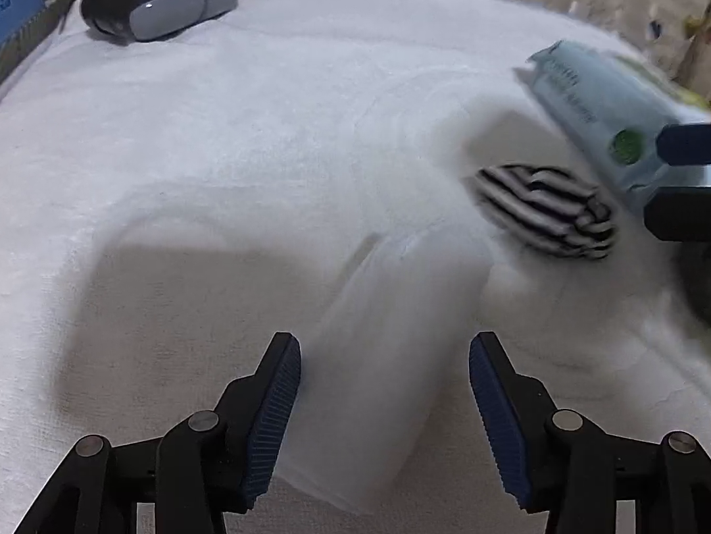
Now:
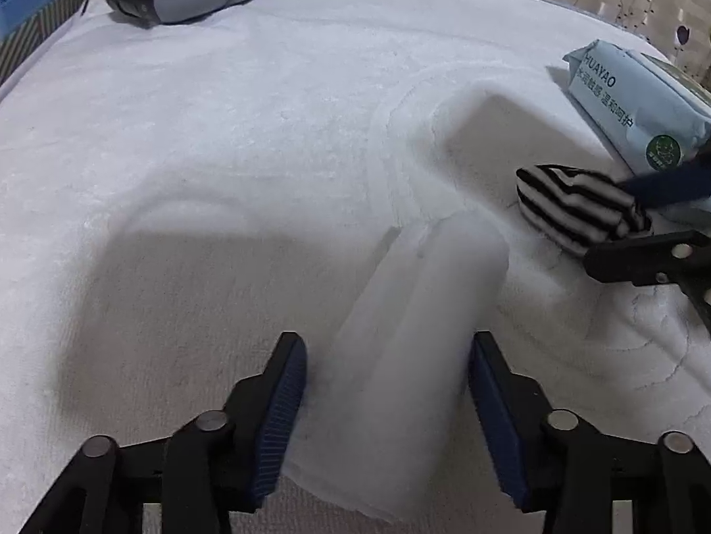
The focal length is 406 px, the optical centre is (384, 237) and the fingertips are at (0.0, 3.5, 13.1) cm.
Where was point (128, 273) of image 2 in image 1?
[113, 283]
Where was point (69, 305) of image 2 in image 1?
[58, 315]
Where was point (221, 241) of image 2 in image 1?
[200, 250]
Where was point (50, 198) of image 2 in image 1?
[36, 214]
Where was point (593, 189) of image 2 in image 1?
[554, 185]
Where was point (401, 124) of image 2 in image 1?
[368, 131]
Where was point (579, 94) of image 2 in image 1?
[543, 94]
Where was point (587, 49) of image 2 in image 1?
[550, 49]
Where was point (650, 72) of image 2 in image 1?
[612, 69]
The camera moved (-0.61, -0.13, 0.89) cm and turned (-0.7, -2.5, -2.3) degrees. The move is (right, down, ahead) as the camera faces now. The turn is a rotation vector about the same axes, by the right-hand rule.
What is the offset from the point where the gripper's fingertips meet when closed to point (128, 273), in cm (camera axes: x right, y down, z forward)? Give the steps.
Same point in image 1: (113, 283)
Lens distortion: too large to triangulate
Depth by eye ≈ 13.2 cm
Right of the camera ≈ -9.7 cm
Down from the camera ≈ 1.4 cm
Offset = (right, down, depth) - fingertips = (-9.7, 1.4, 13.2) - (0.0, 3.5, 13.1) = (-9.7, -2.1, 0.1) cm
Is that point where the fingertips would close? no
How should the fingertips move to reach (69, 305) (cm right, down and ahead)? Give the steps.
Same point in image 1: (58, 315)
Lens distortion: too large to triangulate
Depth by eye ≈ 11.8 cm
Right of the camera ≈ -11.9 cm
Down from the camera ≈ 2.6 cm
Offset = (right, down, depth) - fingertips = (-11.9, 2.6, 11.8) - (0.0, 3.5, 13.1) = (-11.9, -0.9, -1.3) cm
Is that point where the fingertips would close? no
